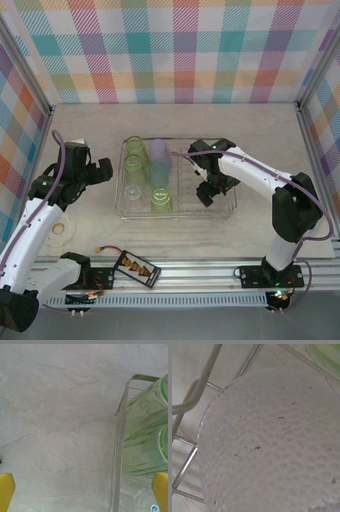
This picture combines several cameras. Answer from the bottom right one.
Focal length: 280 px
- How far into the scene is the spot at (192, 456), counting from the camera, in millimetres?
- Around 168 millimetres.
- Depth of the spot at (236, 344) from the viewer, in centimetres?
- Estimated at 14.4 centimetres.
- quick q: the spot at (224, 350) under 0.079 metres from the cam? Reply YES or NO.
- NO
